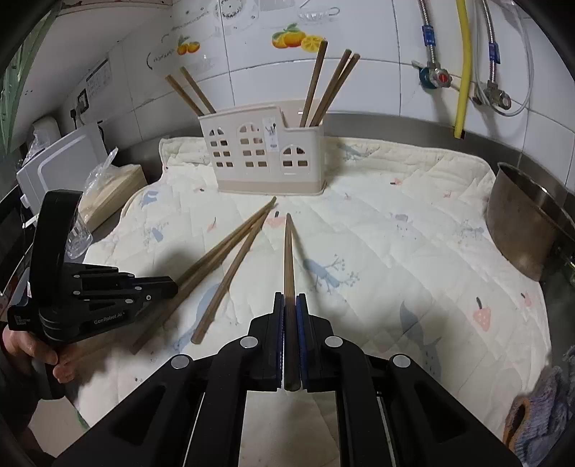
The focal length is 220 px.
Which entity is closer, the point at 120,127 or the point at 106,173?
the point at 106,173

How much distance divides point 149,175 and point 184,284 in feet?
1.62

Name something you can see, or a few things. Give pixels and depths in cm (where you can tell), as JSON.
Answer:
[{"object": "yellow hose", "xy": [466, 65]}, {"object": "metal pot", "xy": [525, 219]}, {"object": "wooden board", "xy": [111, 190], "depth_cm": 40.8}, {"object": "white appliance", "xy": [61, 162]}, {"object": "holder", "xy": [266, 151], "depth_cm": 30.1}]

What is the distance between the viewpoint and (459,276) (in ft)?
0.60

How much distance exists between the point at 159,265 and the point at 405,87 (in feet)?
1.61

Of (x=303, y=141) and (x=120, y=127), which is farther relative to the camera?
(x=120, y=127)

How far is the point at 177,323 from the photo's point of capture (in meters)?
0.18

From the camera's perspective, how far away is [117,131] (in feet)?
1.59

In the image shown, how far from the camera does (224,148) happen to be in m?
0.32

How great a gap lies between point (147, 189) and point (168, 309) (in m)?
0.34

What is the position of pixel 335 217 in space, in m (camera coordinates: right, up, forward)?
(0.064, 0.035, 0.282)

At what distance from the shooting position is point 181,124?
44.1 cm

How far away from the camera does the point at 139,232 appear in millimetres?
316

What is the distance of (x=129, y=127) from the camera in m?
0.47

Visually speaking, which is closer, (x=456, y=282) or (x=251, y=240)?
(x=456, y=282)

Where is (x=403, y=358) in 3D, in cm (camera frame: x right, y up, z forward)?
(4.2, -4.1, 6.4)

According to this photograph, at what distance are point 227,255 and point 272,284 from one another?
72 millimetres

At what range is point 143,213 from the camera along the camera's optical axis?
0.36m
